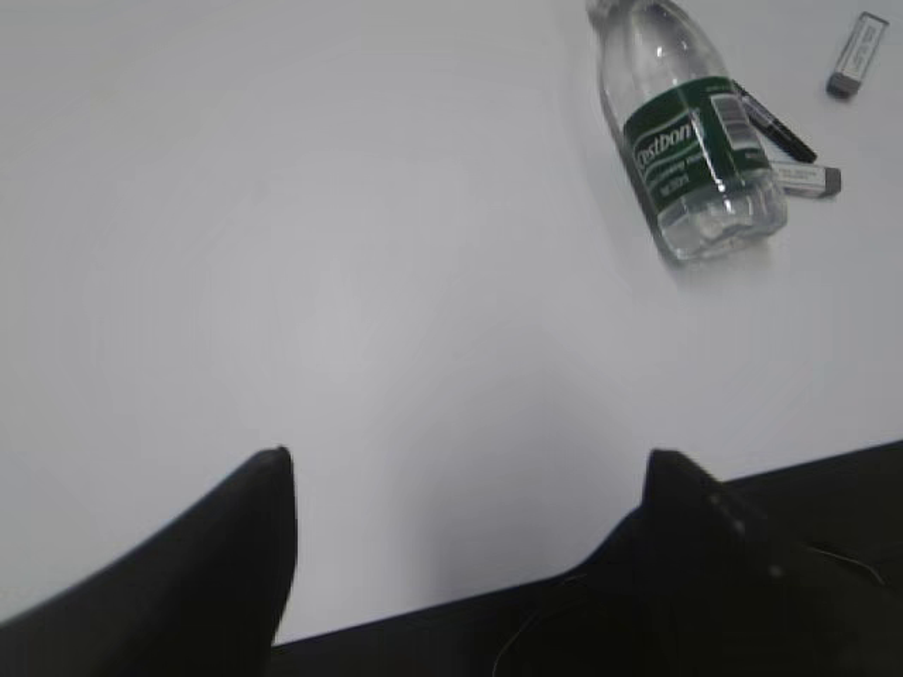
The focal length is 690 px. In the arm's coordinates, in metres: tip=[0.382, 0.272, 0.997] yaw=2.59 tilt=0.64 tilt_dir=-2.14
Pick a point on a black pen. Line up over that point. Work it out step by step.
Black pen: pixel (769, 126)
Spot straight below the gripper: (449, 511)
Offset right in the picture: about 0.178 m
Offset up in the picture: about 0.213 m
Picture right, in the arm's axes = (cos(yaw), sin(yaw)) = (cos(2.59), sin(2.59)) = (-0.852, 0.524)
Picture up, in the arm's axes = (-sin(yaw), cos(yaw)) = (-0.524, -0.852)
Move = offset right * picture right + offset up * picture up = 0.178 * (-0.852, 0.524) + 0.213 * (-0.524, -0.852) = (-0.263, -0.088) m
New position = tip + move = (0.382, 0.272) + (-0.263, -0.088) = (0.119, 0.184) m
Length of the move = sqrt((-0.263)^2 + (-0.088)^2) = 0.277 m
Lined up already (within 0.02 m)? 0.277 >= 0.02, so no
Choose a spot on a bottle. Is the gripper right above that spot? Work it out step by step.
Bottle: pixel (687, 140)
Spot straight below the gripper: (449, 511)
Offset right in the picture: about 0.113 m
Offset up in the picture: about 0.175 m
Picture right, in the arm's axes = (cos(yaw), sin(yaw)) = (cos(2.59), sin(2.59)) = (-0.852, 0.524)
Picture up, in the arm's axes = (-sin(yaw), cos(yaw)) = (-0.524, -0.852)
Move = offset right * picture right + offset up * picture up = 0.113 * (-0.852, 0.524) + 0.175 * (-0.524, -0.852) = (-0.188, -0.090) m
New position = tip + move = (0.382, 0.272) + (-0.188, -0.090) = (0.194, 0.182) m
Length of the move = sqrt((-0.188)^2 + (-0.090)^2) = 0.208 m
Lined up (within 0.02 m)? 0.208 >= 0.02, so no
